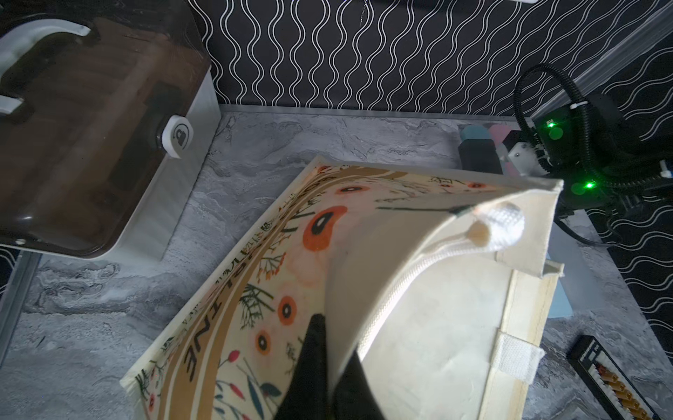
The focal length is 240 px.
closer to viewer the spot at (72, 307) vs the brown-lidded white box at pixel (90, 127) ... brown-lidded white box at pixel (90, 127)
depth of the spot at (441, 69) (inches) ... 21
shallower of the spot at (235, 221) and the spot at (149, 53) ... spot at (149, 53)
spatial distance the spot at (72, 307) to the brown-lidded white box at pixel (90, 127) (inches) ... 11
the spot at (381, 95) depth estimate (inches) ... 23
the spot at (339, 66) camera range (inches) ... 20
